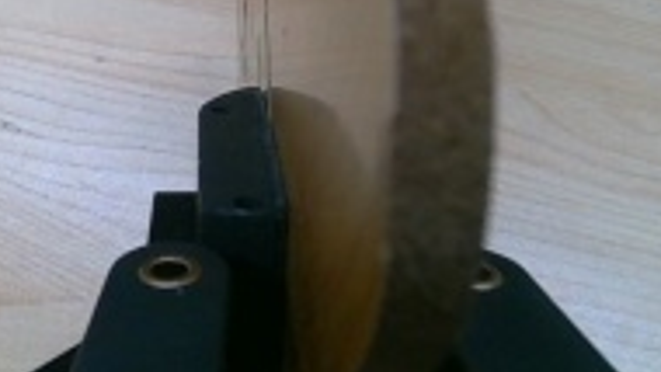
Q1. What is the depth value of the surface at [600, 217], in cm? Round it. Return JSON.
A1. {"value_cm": 21}

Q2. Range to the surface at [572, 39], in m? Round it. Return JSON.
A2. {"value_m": 0.24}

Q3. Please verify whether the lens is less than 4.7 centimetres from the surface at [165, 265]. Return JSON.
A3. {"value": false}

